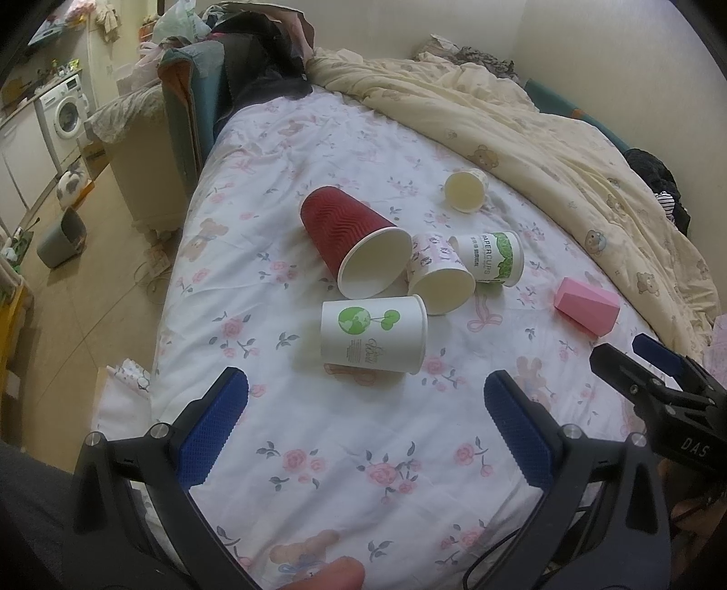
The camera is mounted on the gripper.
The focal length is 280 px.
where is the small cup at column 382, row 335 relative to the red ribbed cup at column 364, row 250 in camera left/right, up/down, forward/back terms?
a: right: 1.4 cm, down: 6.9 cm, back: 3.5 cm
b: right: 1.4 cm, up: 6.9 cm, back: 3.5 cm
a
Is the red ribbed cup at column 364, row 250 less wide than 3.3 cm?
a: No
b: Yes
a
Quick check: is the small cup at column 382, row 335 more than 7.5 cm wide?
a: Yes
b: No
b
